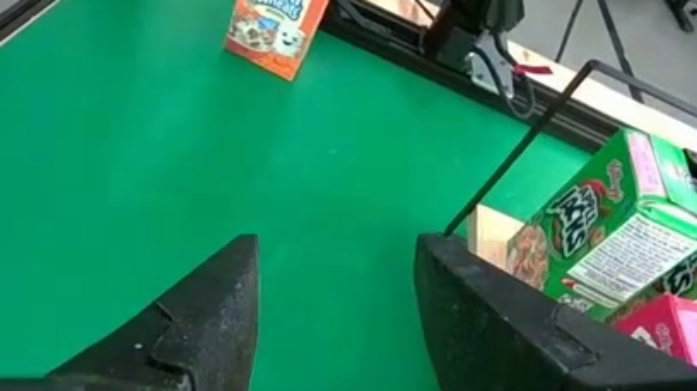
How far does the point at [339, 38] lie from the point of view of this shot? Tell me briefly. Roughly 60.4cm.
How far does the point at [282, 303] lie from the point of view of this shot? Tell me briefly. Roughly 36.4cm.
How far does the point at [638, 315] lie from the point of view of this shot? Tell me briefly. Roughly 25.8cm.
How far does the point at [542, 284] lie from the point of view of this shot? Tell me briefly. Roughly 34.7cm.
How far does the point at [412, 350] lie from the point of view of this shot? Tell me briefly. Roughly 38.1cm.
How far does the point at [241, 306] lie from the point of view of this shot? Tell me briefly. Roughly 8.2cm.
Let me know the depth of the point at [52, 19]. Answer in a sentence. It's 44.8cm away.
